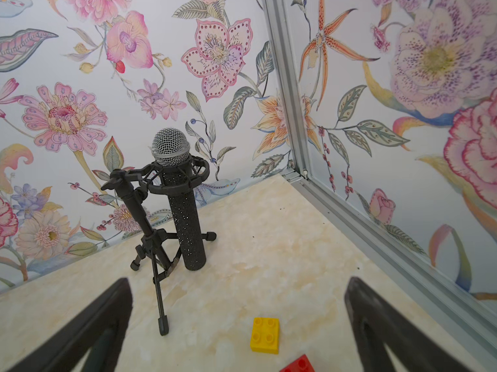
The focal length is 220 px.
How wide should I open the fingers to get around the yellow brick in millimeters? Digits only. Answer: 32
